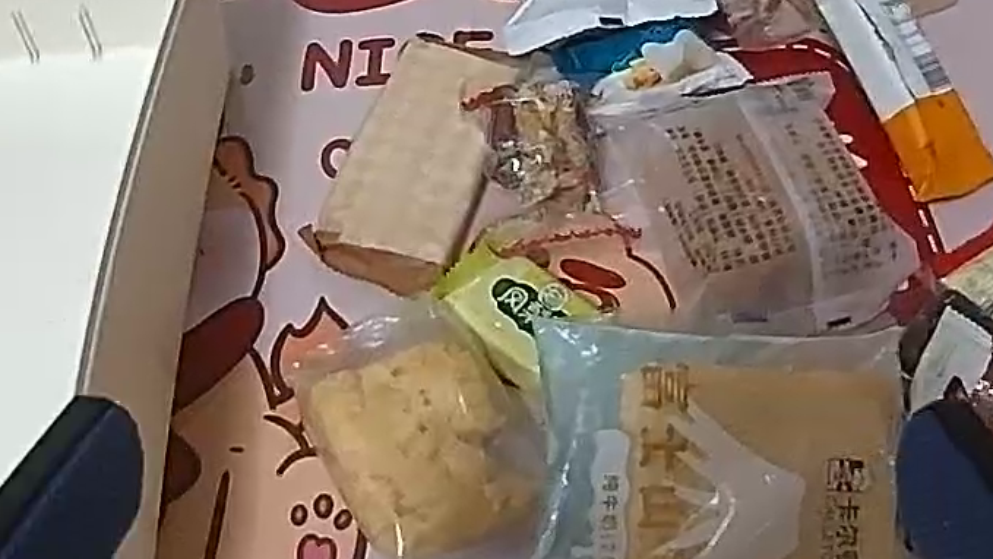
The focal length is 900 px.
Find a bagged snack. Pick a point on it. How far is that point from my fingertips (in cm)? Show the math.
Where the fingertips would meet: pixel (507, 386), depth: about 13.1 cm
Bagged snack: pixel (413, 425), depth: about 27.8 cm
Forward = object depth - fingertip depth = 27.8 - 13.1 = 14.7 cm
Right of the fingertips: about -3.1 cm
Down from the fingertips: about 5.3 cm
Distance = sqrt(forward^2 + right^2 + down^2) = sqrt(14.7^2 + (-3.1)^2 + 5.3^2) = 15.9 cm
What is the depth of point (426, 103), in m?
0.383
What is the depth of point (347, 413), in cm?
27.7
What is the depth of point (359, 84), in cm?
41.0
